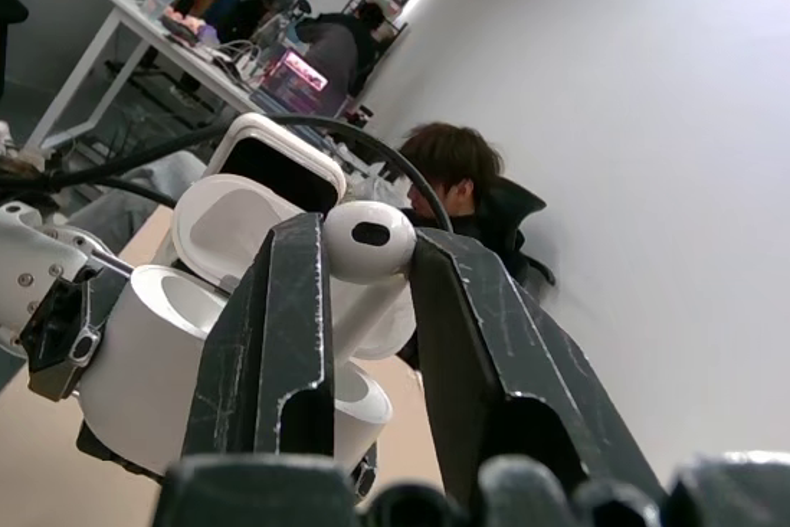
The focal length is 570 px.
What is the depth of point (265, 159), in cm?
19.3
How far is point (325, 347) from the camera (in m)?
0.06
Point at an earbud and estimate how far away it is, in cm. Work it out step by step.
Position in the image: (369, 236)
Edges: (369, 202), (369, 282)
Size in the image = 282 - 202 = 80 px
Physical size ≈ 1.4 cm
Depth = focal length * physical size / size in the image = 570 * 1.4 / 80 = 10.0 cm
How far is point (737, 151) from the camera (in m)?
1.04
